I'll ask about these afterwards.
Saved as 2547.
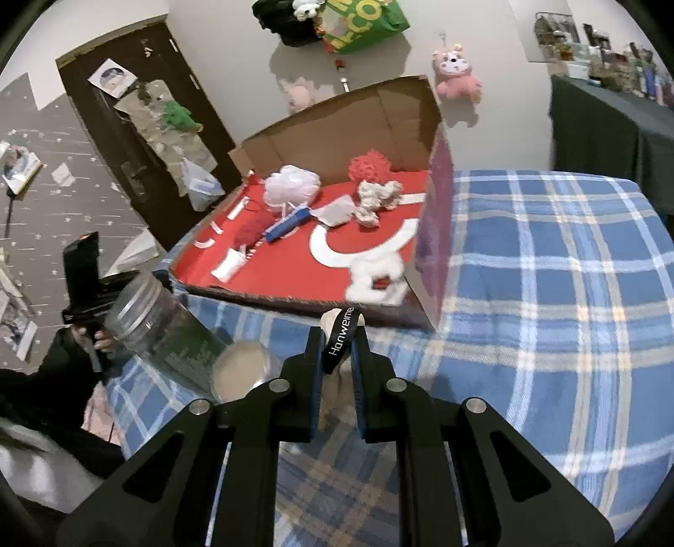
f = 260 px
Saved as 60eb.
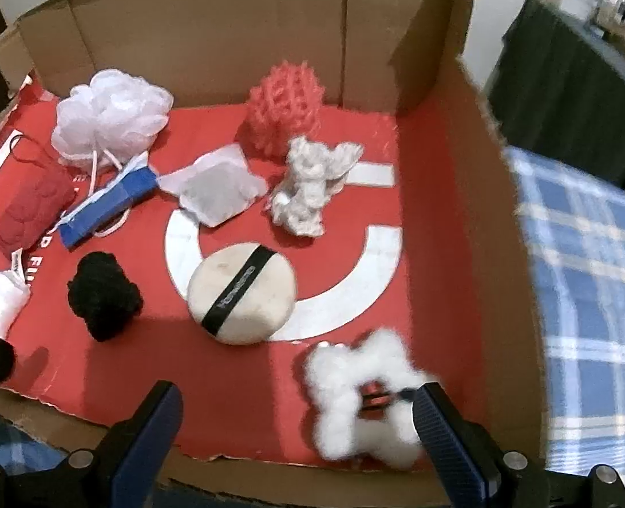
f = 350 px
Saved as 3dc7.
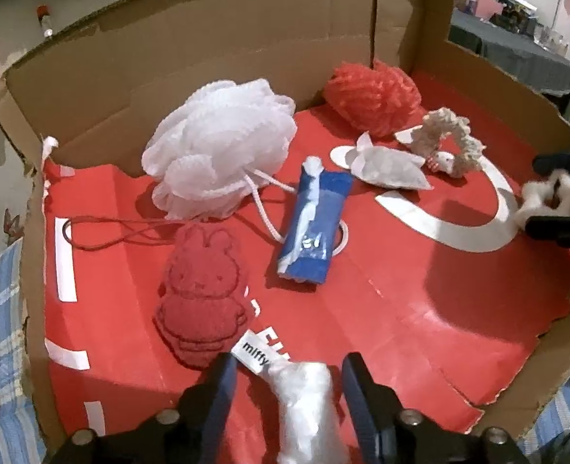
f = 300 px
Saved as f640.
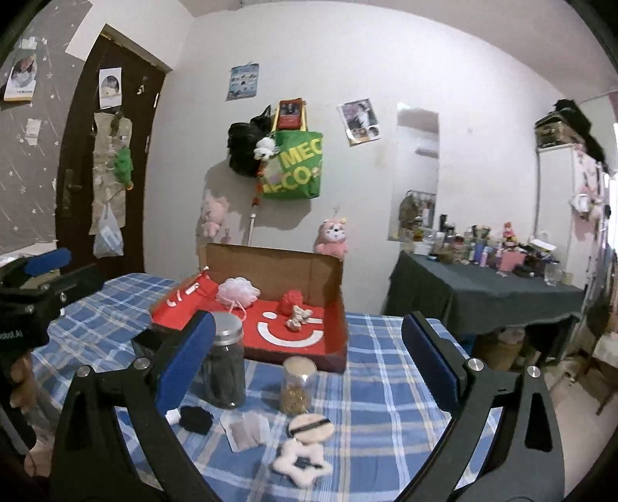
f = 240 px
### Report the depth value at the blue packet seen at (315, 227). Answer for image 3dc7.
~6.1 inches

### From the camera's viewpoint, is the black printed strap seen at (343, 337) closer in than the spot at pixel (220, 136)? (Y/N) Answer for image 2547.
Y

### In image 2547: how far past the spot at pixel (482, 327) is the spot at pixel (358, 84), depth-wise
~32.5 inches

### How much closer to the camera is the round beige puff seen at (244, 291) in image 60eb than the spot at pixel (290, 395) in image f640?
3.4 inches

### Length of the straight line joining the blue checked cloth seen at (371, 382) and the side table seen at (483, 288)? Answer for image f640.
~28.9 inches

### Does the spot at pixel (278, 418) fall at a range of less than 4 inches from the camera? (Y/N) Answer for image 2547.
Y

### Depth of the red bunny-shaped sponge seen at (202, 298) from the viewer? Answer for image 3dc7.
~4.8 inches

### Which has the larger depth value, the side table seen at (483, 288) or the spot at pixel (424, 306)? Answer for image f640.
The spot at pixel (424, 306)

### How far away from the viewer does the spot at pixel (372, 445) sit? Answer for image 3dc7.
~2.6 inches

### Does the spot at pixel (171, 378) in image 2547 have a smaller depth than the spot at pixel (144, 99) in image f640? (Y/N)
Y

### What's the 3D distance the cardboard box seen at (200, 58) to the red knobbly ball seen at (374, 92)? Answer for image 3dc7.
~5.0 inches

